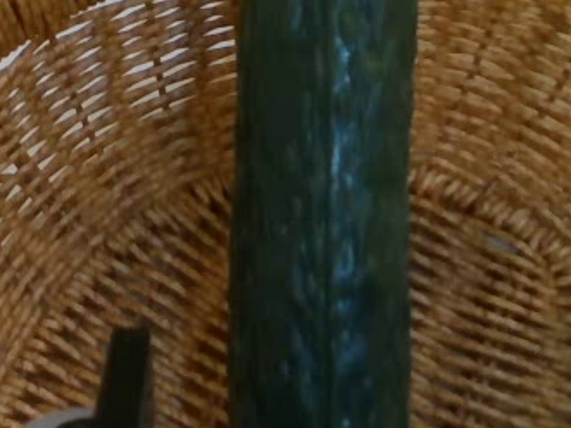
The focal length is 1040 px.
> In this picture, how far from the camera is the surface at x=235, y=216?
Approximately 23.1 cm.
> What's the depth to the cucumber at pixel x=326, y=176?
Approximately 21.6 cm.
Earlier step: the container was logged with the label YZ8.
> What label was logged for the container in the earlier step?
The container was logged with the label YZ8.
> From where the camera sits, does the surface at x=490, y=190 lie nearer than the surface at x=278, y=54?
Nope.
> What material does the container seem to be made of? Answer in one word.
Wicker
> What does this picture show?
A long, dark green vegetable that looks like a cucumber is in a woven brown basket, with part of a dark gripper at the lower left.
